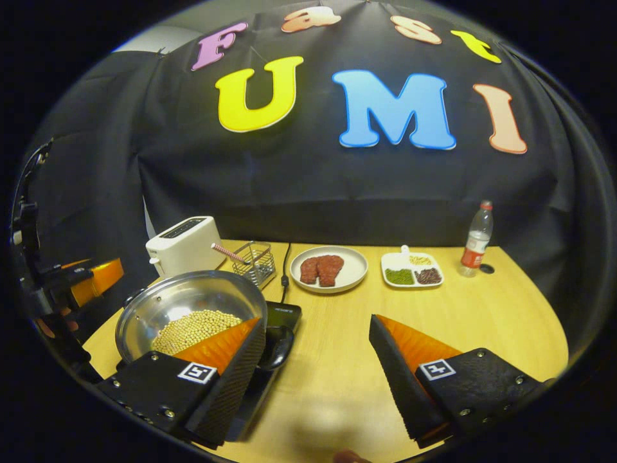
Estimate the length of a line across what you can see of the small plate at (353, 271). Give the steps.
True size ≈ 21.4 cm
Edge pixels: (290, 269), (367, 269)
Size in pixels = 367 - 290 = 77 px
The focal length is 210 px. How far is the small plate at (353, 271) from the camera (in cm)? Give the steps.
Distance from the camera = focal length * true size / size in pixels = 210 * 21.4 / 77 = 58.4 cm
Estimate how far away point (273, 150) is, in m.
0.61
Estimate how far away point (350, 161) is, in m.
0.58
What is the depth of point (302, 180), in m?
0.64
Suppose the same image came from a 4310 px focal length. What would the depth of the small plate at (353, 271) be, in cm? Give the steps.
Distance from the camera = focal length * true size / size in pixels = 4310 * 21.4 / 77 = 1197.8 cm
